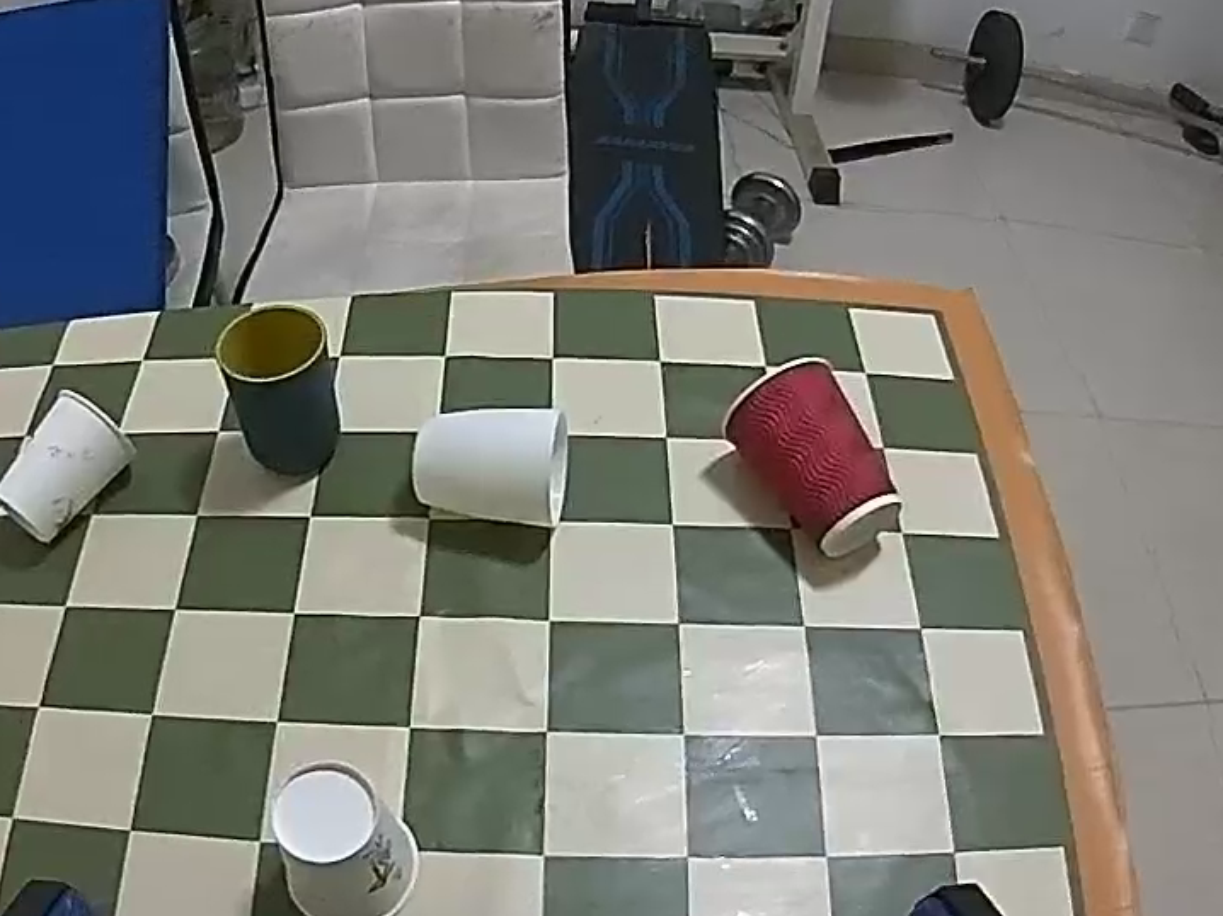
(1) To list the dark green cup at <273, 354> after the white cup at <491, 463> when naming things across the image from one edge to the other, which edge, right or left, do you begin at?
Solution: right
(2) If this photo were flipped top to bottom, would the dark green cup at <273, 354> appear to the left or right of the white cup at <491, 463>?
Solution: left
